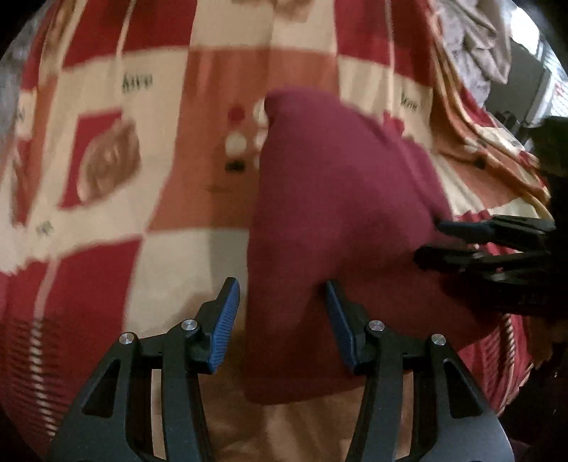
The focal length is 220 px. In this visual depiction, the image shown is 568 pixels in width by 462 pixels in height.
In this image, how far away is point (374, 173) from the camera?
15.0 centimetres

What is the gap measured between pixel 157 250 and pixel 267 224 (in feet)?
0.352

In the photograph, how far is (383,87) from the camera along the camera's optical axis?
0.309 m

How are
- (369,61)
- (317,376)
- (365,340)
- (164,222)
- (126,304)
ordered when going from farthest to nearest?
1. (369,61)
2. (164,222)
3. (126,304)
4. (317,376)
5. (365,340)

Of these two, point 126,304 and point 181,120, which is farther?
point 181,120

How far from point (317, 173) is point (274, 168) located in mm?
29

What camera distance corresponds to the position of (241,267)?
0.165 m

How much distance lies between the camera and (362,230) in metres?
0.132

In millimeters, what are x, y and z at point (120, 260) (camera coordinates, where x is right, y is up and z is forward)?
(-142, -25, 154)

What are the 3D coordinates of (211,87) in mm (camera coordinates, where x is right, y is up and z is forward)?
(-104, 216, 260)

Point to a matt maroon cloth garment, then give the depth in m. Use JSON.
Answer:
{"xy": [341, 220], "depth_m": 0.132}

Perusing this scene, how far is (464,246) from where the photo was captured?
0.106 meters

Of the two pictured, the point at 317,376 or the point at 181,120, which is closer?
the point at 317,376

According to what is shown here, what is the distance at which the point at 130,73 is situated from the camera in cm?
20.5

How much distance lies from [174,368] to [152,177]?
0.858 ft

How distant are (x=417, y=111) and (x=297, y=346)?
494mm

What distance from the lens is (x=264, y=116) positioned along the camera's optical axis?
294 mm

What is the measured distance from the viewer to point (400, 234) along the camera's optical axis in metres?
0.135
